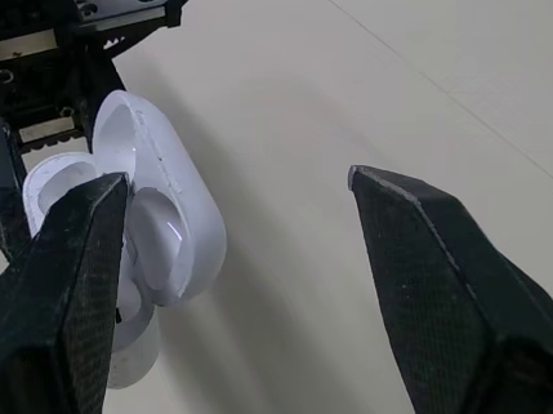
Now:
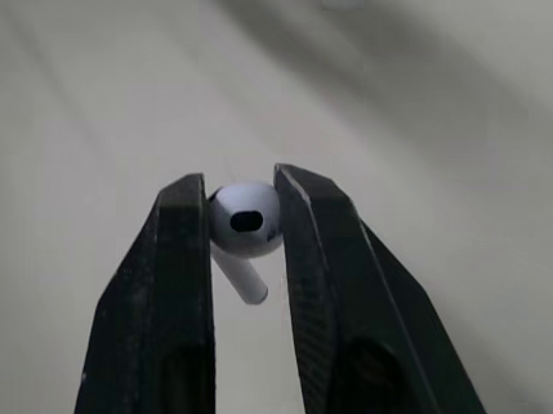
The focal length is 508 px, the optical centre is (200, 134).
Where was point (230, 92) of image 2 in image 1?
hidden
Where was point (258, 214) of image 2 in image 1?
moved
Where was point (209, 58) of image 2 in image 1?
hidden
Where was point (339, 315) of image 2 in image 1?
on the gripper
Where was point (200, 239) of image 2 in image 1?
on the gripper
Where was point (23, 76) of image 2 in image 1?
out of view
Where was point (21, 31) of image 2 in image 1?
out of view
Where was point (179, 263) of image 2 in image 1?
on the gripper
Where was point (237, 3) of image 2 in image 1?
hidden
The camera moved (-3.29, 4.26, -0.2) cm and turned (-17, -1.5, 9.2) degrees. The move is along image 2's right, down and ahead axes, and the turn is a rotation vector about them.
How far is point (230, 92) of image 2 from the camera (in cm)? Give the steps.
Same point in image 1: hidden, so can't triangulate
Depth ≈ 23.3 cm
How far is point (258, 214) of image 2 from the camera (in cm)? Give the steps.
Same point in image 1: it moved, so can't triangulate
Depth ≈ 9.3 cm
